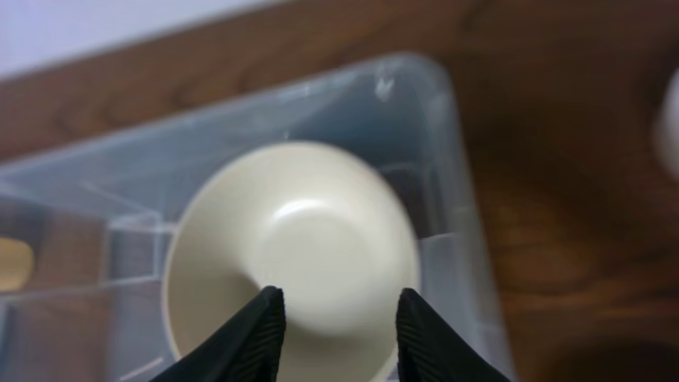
- Suppose the picture is rotated 270 degrees clockwise. Is the container seen at [96, 196] then in the bottom or top half?
- bottom
- Which vertical rule-of-thirds line is the container seen at [96, 196] nearer to: left or right?
- left
